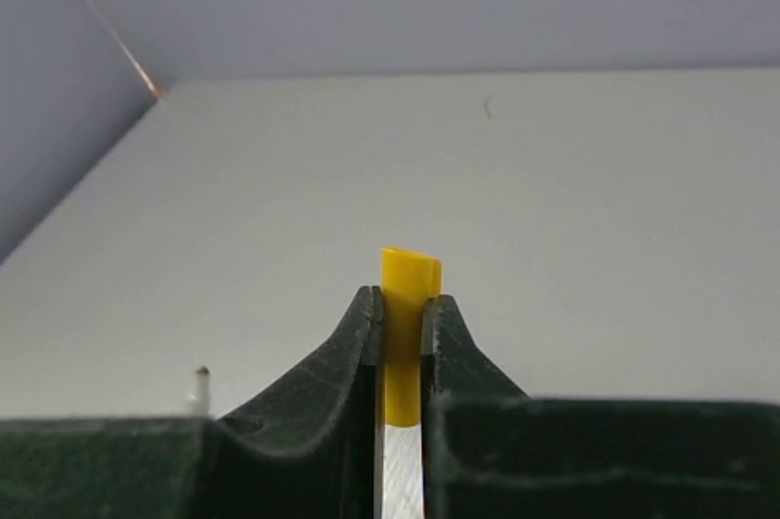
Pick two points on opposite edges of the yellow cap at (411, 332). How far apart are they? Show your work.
Actual span ~ 4.0 cm
Opposite edges: (411, 252), (411, 425)
Span in the image = 425 - 252 = 173 px
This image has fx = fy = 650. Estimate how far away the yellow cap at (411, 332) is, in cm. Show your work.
Depth = focal length * actual span / span in the image = 650 * 4.0 / 173 = 15.0 cm
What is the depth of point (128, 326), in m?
0.576
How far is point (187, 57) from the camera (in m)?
0.852
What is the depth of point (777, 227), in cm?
46.2
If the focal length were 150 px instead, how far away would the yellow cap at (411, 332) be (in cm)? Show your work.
Depth = focal length * actual span / span in the image = 150 * 4.0 / 173 = 3.5 cm
